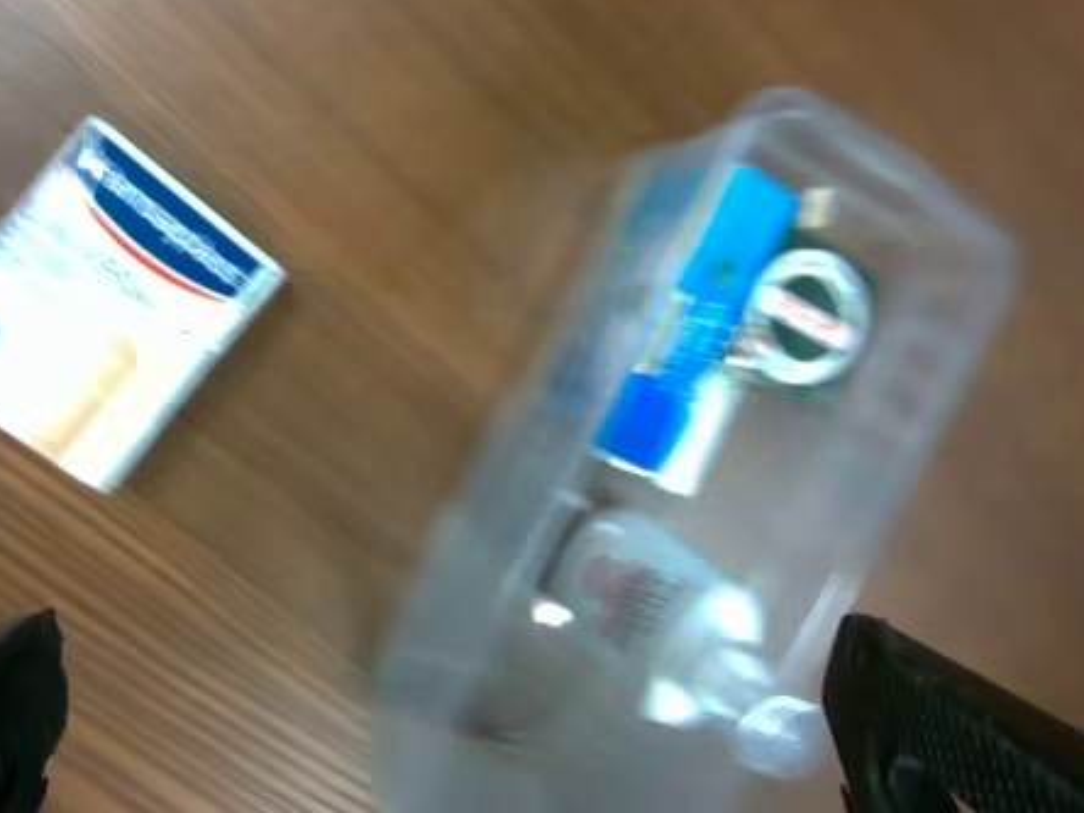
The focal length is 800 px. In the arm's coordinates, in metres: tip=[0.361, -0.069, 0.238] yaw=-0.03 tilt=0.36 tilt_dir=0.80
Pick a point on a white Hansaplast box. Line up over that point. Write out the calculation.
White Hansaplast box: pixel (76, 328)
Where the gripper would land: (300, 343)
Offset right in the image ≈ -0.080 m
Offset up in the image ≈ 0.013 m
Image right, in the arm's axes = (cos(yaw), sin(yaw)) = (cos(-0.03), sin(-0.03)) = (1.000, -0.030)
Image up, in the arm's axes = (-sin(yaw), cos(yaw)) = (0.030, 1.000)
Move = offset right × image right + offset up × image up = -0.080 × (1.000, -0.030) + 0.013 × (0.030, 1.000) = (-0.080, 0.015) m
Goal = tip + move = (0.361, -0.069) + (-0.080, 0.015) = (0.281, -0.054) m
Distance to move = √((-0.080)² + 0.015²) = 0.081 m
Already lined up (within 0.02 m)? 0.081 ≥ 0.02, so no
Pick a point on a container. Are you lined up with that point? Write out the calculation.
Container: pixel (670, 518)
Where the gripper would land: (300, 343)
Offset right in the image ≈ 0.179 m
Offset up in the image ≈ -0.094 m
Image right, in the arm's axes = (cos(yaw), sin(yaw)) = (cos(-0.03), sin(-0.03)) = (1.000, -0.030)
Image up, in the arm's axes = (-sin(yaw), cos(yaw)) = (0.030, 1.000)
Move = offset right × image right + offset up × image up = 0.179 × (1.000, -0.030) + (-0.094) × (0.030, 1.000) = (0.176, -0.099) m
Goal = tip + move = (0.361, -0.069) + (0.176, -0.099) = (0.537, -0.168) m
Distance to move = √(0.176² + (-0.099)²) = 0.202 m
Lined up (within 0.02 m)? 0.202 ≥ 0.02, so no
